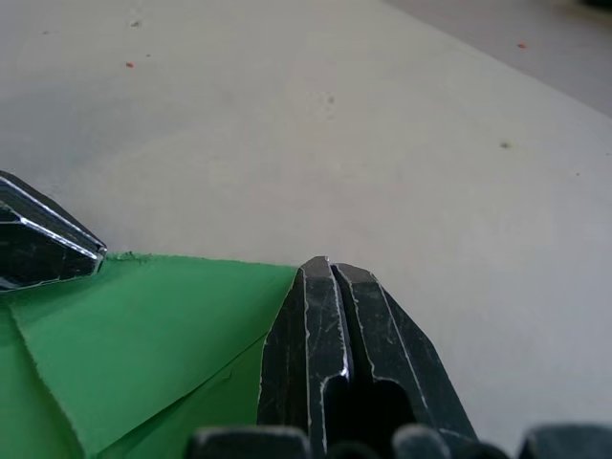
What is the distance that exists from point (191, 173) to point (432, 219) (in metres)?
0.084

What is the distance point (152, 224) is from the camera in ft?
0.380

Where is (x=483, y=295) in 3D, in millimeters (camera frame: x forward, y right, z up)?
(106, 51, -20)

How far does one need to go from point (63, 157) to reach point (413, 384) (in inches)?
5.36

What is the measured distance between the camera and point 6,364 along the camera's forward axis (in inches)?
3.42

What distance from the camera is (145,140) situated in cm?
14.0

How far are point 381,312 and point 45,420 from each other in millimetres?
76

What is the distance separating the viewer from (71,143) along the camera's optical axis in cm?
13.6

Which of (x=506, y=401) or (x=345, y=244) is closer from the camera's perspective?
(x=506, y=401)

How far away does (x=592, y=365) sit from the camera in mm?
95

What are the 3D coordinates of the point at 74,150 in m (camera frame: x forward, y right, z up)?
(0.134, -0.084, 0.028)

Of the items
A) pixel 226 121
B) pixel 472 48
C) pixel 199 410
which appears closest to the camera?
pixel 199 410

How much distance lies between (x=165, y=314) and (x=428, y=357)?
6.6 centimetres

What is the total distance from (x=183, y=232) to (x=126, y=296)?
0.025 metres

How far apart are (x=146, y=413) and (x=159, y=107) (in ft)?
0.382

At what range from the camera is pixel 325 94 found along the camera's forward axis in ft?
0.536

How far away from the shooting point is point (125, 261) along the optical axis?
4.19 inches

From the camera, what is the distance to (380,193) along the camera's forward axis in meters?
0.129

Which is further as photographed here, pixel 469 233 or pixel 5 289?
pixel 469 233

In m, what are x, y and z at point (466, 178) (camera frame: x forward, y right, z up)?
(0.137, 0.059, 0.018)

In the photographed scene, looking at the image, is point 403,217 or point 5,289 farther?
point 403,217

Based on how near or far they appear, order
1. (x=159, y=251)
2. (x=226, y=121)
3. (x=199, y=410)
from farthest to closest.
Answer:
1. (x=226, y=121)
2. (x=159, y=251)
3. (x=199, y=410)

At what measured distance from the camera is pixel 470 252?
0.116m
